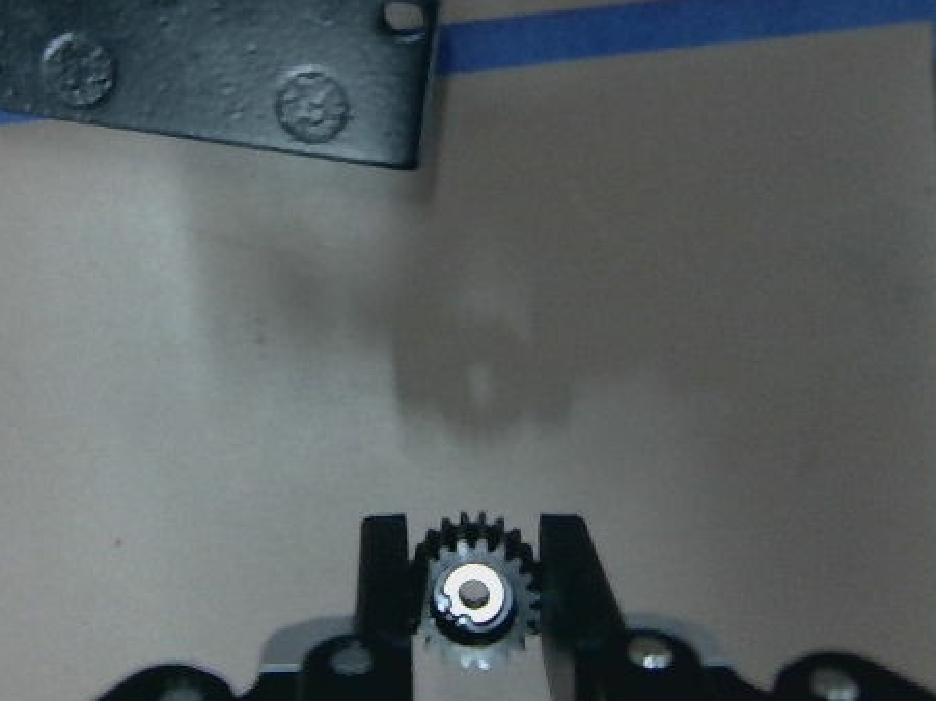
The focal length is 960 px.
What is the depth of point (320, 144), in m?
0.188
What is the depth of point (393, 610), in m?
0.127
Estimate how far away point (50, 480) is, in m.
0.210
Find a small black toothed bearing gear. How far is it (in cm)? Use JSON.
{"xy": [478, 571], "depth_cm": 14.4}
